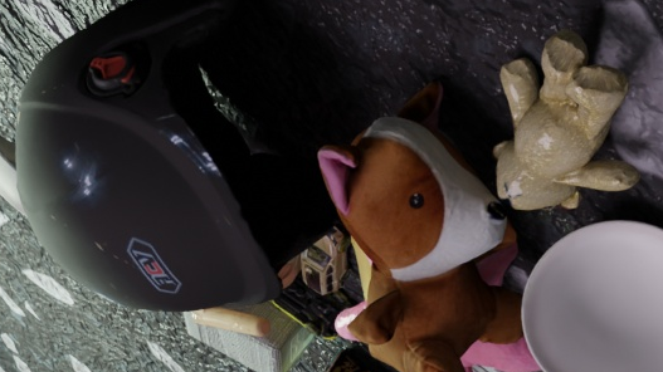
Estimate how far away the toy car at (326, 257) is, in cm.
103.3
